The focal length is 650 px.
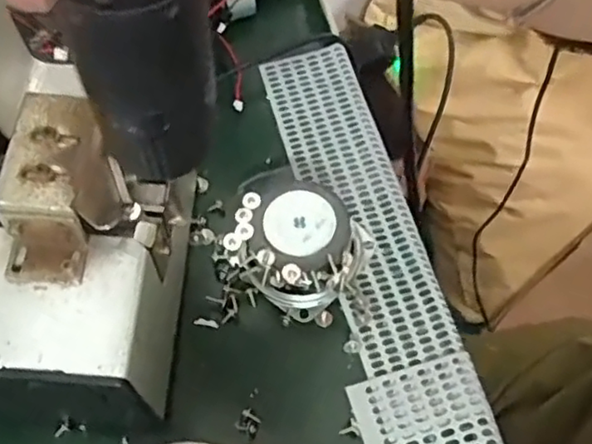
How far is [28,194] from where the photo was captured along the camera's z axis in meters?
0.200

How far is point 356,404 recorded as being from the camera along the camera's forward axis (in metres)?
0.272

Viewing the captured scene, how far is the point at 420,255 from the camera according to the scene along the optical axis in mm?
302

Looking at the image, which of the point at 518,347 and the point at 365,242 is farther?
the point at 518,347

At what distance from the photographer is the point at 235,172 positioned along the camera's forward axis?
330 mm

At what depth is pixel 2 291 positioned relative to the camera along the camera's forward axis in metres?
0.209

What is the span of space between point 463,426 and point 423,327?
0.045 meters

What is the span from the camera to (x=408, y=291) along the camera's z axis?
294 millimetres

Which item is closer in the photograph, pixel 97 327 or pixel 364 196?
pixel 97 327

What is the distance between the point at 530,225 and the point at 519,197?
48 millimetres

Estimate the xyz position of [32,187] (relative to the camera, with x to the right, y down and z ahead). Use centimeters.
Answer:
(-8.2, -1.1, 20.1)

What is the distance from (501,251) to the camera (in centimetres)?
92.0

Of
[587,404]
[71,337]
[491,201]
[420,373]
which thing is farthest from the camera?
[491,201]

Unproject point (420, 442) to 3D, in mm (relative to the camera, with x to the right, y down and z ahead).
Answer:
(51, 91, 265)

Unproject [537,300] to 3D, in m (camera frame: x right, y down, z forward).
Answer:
(0.353, 0.115, 0.954)

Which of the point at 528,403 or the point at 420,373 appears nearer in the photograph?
the point at 420,373

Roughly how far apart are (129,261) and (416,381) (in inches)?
5.30

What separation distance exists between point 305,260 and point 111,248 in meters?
0.085

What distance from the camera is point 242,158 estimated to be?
333mm

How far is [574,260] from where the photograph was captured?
35.99 inches

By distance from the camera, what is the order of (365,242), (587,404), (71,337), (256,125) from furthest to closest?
(587,404) → (256,125) → (365,242) → (71,337)

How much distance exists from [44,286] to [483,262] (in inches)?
31.47

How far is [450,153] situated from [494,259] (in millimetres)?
172
